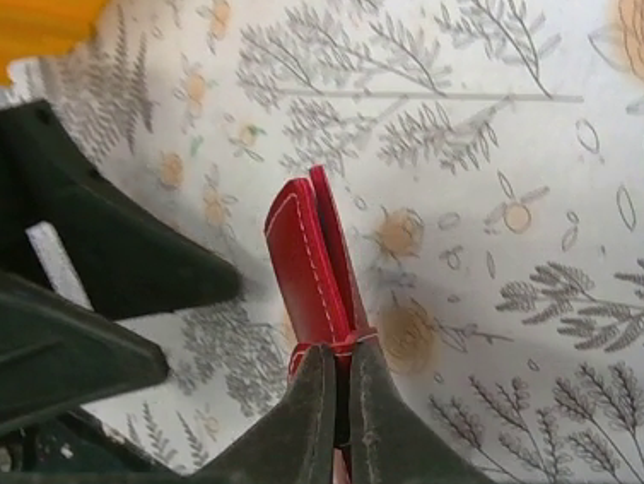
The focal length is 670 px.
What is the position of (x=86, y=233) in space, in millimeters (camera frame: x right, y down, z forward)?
(-98, -3, 284)

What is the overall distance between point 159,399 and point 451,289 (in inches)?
7.51

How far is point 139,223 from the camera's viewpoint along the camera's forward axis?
0.906 ft

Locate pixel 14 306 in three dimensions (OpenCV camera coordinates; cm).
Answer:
(-9.6, 2.1, 21.3)

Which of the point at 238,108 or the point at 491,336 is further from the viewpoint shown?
the point at 238,108

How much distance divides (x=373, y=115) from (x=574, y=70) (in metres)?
0.08

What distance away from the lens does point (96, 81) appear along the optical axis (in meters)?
0.38

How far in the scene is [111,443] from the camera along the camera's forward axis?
40.0 cm

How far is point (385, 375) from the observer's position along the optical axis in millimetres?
122

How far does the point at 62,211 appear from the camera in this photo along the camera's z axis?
0.28 m

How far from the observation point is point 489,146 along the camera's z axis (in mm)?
222

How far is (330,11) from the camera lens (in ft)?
0.87

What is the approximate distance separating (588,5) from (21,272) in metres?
0.24

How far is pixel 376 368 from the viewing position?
0.414ft

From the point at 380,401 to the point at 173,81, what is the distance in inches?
10.27

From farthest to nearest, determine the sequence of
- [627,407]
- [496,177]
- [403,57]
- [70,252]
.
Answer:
[70,252] → [403,57] → [496,177] → [627,407]

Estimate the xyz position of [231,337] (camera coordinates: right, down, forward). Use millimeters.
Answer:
(-42, 45, 315)

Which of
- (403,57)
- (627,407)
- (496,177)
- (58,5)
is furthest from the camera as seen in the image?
(58,5)

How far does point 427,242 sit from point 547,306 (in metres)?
0.05

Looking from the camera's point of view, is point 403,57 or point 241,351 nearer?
point 403,57

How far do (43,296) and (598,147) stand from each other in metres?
0.18

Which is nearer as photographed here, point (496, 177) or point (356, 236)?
point (496, 177)

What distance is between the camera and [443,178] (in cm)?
23.5
